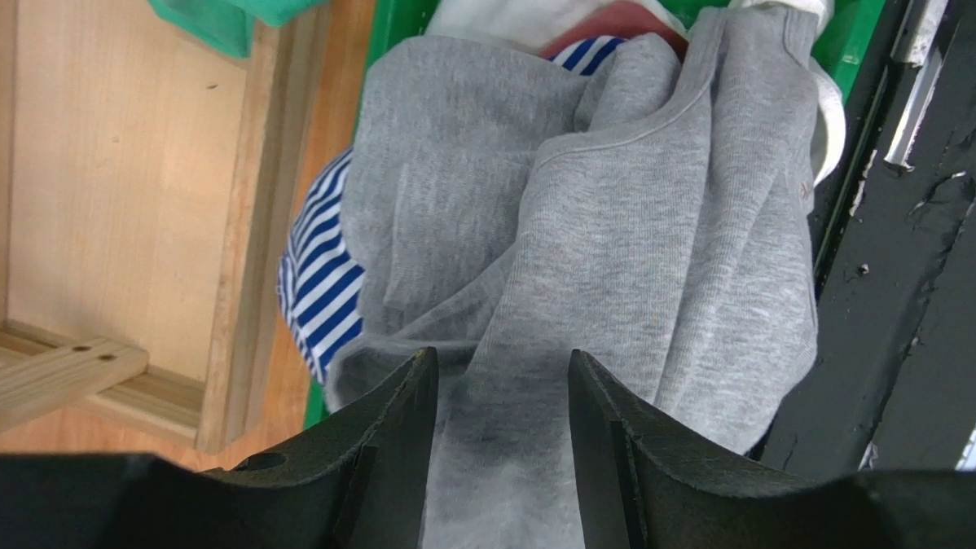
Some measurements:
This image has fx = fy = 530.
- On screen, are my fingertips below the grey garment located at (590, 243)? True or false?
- true
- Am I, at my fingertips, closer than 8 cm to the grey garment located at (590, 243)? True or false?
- true
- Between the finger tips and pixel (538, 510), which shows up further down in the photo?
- pixel (538, 510)
